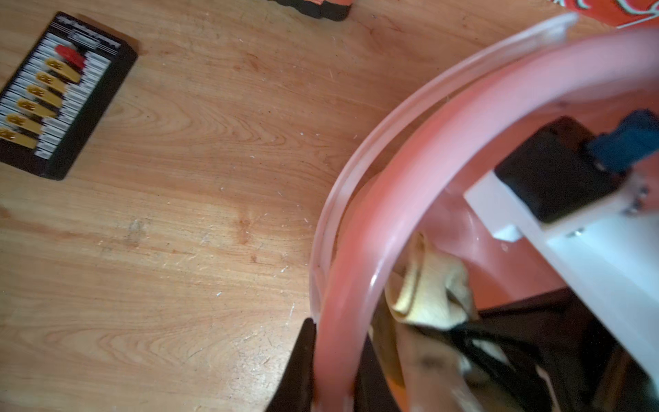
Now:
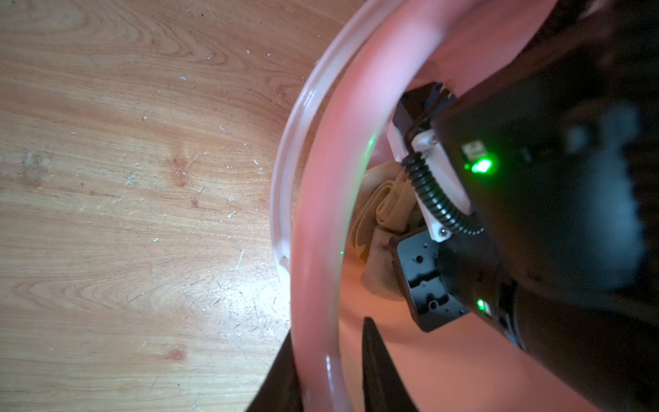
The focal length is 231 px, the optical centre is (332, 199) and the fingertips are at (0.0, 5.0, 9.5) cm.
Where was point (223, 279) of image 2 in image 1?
[273, 336]
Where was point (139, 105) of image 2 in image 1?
[218, 179]
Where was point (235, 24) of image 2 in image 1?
[293, 115]
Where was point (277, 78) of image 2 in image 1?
[324, 151]
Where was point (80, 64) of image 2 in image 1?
[182, 152]
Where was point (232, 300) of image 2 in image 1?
[281, 360]
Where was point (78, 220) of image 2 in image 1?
[160, 276]
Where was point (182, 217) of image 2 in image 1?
[242, 272]
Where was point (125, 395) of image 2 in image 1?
out of view
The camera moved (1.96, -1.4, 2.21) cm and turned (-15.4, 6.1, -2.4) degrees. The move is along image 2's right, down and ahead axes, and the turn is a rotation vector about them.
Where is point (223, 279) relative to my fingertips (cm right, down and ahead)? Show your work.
In image 1: (273, 336)
Lens distortion: small
Without the rotation = (273, 336) rotated by (15.4, -6.1, 2.4) degrees = (250, 262)
Shift in x = 250 − 223 = 27 px
Pixels from centre = 250 − 332 = -82 px
Depth = (focal length × move right − pixels from centre × move ahead) / shift = (231 × 1.96 − (-82) × 2.21) / 27 = (452.76 − (-181.22)) / 27 = 633.98 / 27 = 23.5 cm
Right of the camera ≈ -11.2 cm
Down from the camera ≈ 7.7 cm
From the fingertips = (right, down, depth) − fingertips = (-11.2, 7.7, 23.5) − (0.0, 5.0, 9.5) = (-11.2, 2.7, 14.0) cm
Is that point where the fingertips would close? no
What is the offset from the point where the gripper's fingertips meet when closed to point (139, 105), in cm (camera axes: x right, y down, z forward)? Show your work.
In image 1: (218, 179)
Lens distortion: small
Without the rotation = (218, 179) rotated by (15.4, -6.1, 2.4) degrees = (179, 104)
Shift in x = 179 − 139 = 40 px
Pixels from centre = 179 − 332 = -153 px
Depth = (focal length × move right − pixels from centre × move ahead) / shift = (231 × 1.96 − (-153) × 2.21) / 40 = (452.76 − (-338.13)) / 40 = 790.89 / 40 = 19.8 cm
Right of the camera ≈ -16.7 cm
Down from the camera ≈ -7.6 cm
From the fingertips = (right, down, depth) − fingertips = (-16.7, -7.6, 19.8) − (0.0, 5.0, 9.5) = (-16.7, -12.6, 10.3) cm
Is that point where the fingertips would close? no
